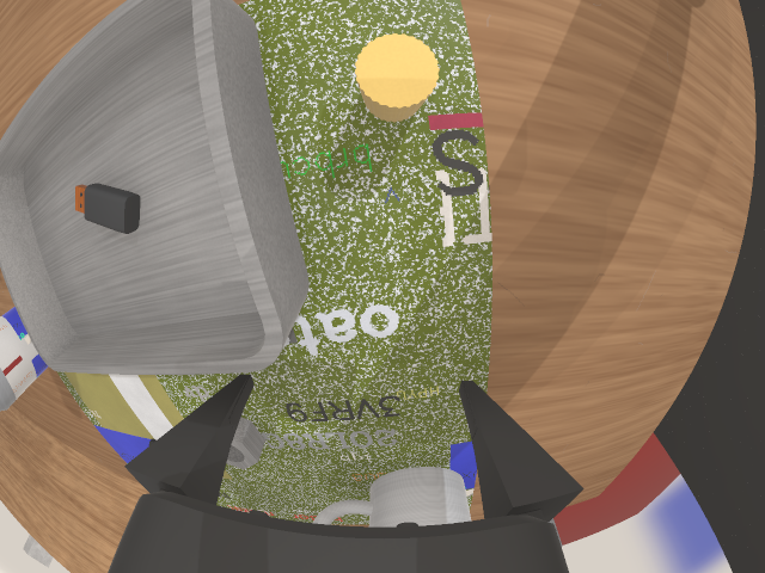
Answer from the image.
Q: What's the horizontal offset of point x=335, y=211 from the tool tip in this view?
A: 0.4 centimetres left.
Q: What's the horizontal offset of the mug from the tool tip in this view?
A: 2.7 centimetres right.
Q: What's the horizontal offset of the nut from the tool tip in this view?
A: 6.1 centimetres left.
Q: What's the horizontal offset of the tray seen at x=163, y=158 from the tool tip in this view?
A: 7.2 centimetres left.
Q: What's the horizontal offset of the plug from the tool tip in this view?
A: 9.8 centimetres left.
